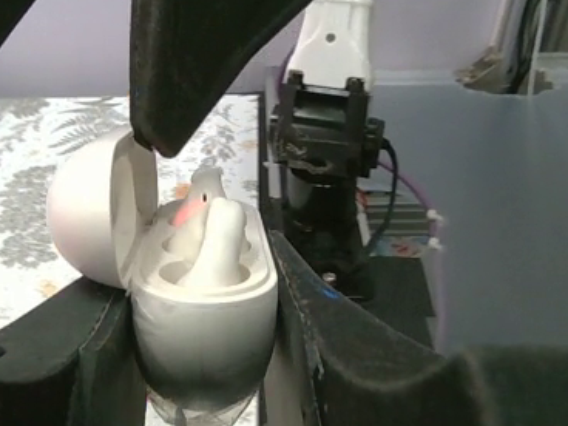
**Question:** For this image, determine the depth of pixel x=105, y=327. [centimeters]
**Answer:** 8.6 centimeters.

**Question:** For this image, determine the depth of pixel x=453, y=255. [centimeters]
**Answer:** 54.8 centimeters.

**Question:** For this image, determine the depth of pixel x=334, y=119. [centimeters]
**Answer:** 45.6 centimeters.

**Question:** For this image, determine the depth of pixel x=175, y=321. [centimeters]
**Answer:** 8.9 centimeters.

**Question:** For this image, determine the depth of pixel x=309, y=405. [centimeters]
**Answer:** 6.9 centimeters.

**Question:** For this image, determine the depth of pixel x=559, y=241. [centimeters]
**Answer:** 56.7 centimeters.

